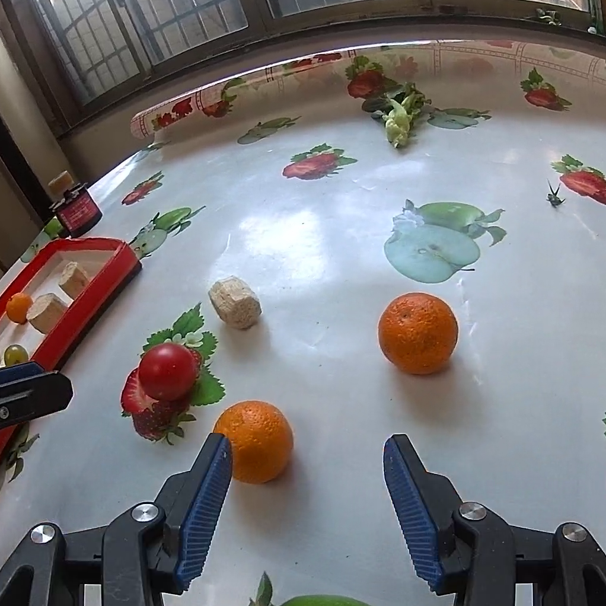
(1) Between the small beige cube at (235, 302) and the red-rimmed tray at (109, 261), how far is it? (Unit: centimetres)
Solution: 14.2 centimetres
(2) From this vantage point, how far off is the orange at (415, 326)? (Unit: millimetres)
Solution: 146 millimetres
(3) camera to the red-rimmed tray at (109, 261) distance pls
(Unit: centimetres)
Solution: 25.9 centimetres
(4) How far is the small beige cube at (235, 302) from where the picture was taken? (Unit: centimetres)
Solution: 19.6 centimetres
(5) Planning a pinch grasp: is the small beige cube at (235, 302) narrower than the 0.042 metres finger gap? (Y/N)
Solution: Y
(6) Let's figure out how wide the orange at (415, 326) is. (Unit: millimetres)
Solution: 35 millimetres
